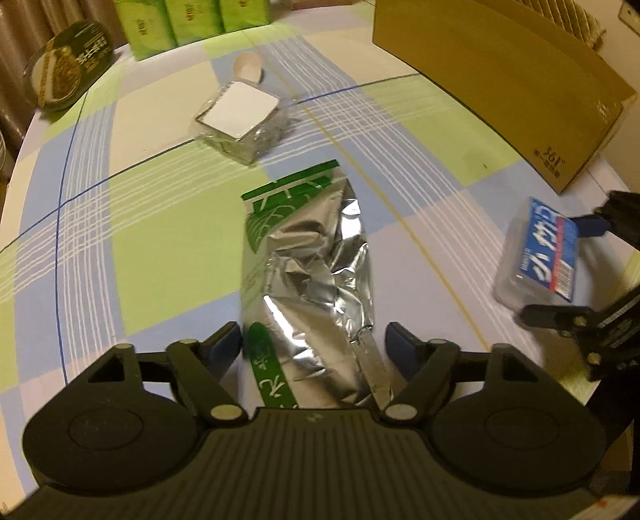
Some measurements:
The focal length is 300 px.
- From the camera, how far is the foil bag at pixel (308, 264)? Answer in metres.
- The foil bag at pixel (308, 264) sits about 0.128 metres away.
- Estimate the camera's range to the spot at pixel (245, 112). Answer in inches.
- Roughly 9.3 inches.
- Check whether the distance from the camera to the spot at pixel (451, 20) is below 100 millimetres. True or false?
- False.
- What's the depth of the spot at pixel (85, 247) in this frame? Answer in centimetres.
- The spot at pixel (85, 247) sits about 20.9 centimetres away.
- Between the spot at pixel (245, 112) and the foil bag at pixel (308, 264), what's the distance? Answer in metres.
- ~0.178 metres
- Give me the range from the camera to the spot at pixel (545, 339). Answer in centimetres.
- Maybe 17.0 centimetres.
